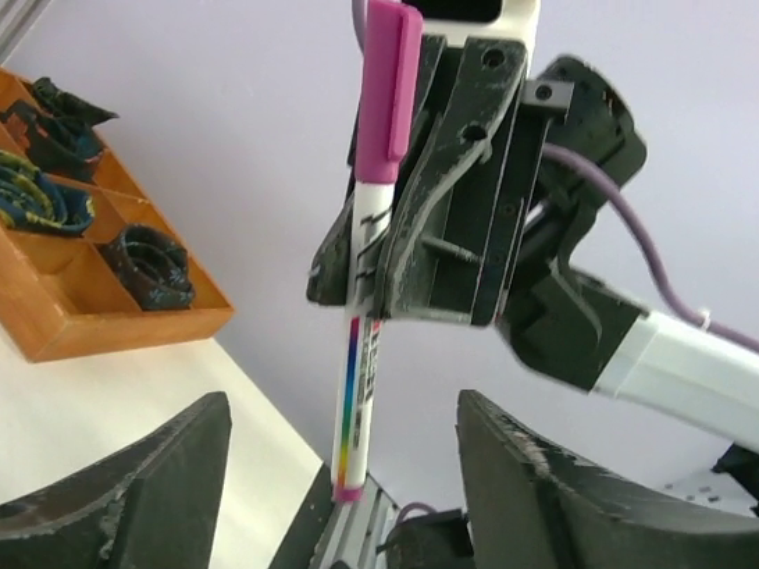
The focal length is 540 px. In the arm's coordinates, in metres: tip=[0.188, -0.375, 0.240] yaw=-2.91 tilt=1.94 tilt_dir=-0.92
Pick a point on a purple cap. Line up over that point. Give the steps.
Purple cap: pixel (392, 41)
Spot straight below the gripper: below the picture
Error right in the picture: about -0.056 m
Error up in the picture: about -0.001 m
Picture right, in the arm's axes = (cos(yaw), sin(yaw)) = (cos(-2.91), sin(-2.91)) = (-0.973, -0.230)
Picture up, in the arm's axes = (-sin(yaw), cos(yaw)) = (0.230, -0.973)
Move = error right * picture right + error up * picture up = -0.056 * (-0.973, -0.230) + (-0.001) * (0.230, -0.973) = (0.054, 0.014) m
Goal = tip + move = (0.188, -0.375) + (0.054, 0.014) = (0.242, -0.361) m
Length of the move = sqrt(0.054^2 + 0.014^2) = 0.056 m
Lined up before the move (within 0.02 m)? 0.056 >= 0.02, so no
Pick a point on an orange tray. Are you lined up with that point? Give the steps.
Orange tray: pixel (89, 320)
Spot straight below the gripper: below the picture
Error right in the picture: about -0.093 m
Error up in the picture: about 0.251 m
Picture right, in the arm's axes = (cos(yaw), sin(yaw)) = (cos(-2.91), sin(-2.91)) = (-0.973, -0.230)
Picture up, in the arm's axes = (-sin(yaw), cos(yaw)) = (0.230, -0.973)
Move = error right * picture right + error up * picture up = -0.093 * (-0.973, -0.230) + 0.251 * (0.230, -0.973) = (0.148, -0.223) m
Goal = tip + move = (0.188, -0.375) + (0.148, -0.223) = (0.336, -0.598) m
Length of the move = sqrt(0.148^2 + (-0.223)^2) = 0.268 m
Lined up (within 0.02 m)? 0.268 >= 0.02, so no
